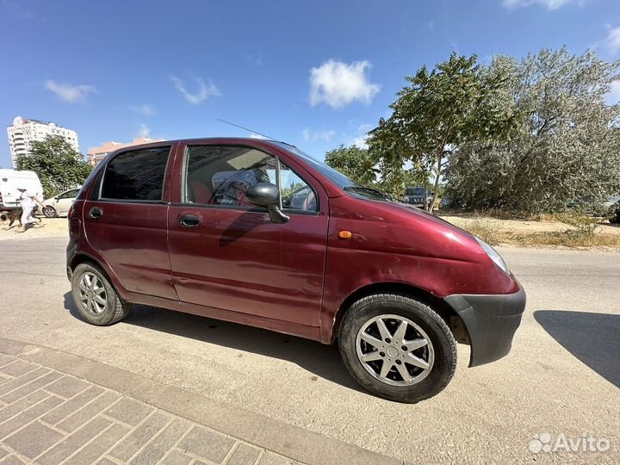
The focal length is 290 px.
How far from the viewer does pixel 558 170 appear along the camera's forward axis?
14992 millimetres

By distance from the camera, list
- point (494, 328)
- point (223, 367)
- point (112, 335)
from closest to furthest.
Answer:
point (494, 328) < point (223, 367) < point (112, 335)

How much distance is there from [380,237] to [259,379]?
1.49 meters

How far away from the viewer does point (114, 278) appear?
117 inches

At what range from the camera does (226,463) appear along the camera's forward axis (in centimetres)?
154

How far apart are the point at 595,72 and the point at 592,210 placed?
7312mm

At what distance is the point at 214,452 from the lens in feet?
5.28

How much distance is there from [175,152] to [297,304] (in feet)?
5.90

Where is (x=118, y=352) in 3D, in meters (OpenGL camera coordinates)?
(-1.80, -1.13, -2.68)

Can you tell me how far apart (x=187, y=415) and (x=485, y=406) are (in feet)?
6.70

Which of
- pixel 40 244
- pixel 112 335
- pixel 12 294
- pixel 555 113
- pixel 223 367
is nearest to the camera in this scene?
pixel 223 367

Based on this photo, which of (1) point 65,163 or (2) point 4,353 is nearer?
(2) point 4,353

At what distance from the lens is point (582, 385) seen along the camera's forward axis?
221cm

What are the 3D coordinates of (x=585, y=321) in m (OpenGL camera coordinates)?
(3.18, -1.03, -3.30)

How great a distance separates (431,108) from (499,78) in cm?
237

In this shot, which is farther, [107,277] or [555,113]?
[555,113]

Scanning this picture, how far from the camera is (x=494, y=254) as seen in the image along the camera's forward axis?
2.10 metres

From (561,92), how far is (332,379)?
2049 cm

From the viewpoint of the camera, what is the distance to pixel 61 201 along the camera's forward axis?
1438 cm

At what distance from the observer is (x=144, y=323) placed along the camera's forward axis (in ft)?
10.9

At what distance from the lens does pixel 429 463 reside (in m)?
1.58

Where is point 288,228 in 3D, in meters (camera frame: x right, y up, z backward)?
(-0.16, 0.03, -2.14)

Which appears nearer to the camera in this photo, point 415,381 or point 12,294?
point 415,381
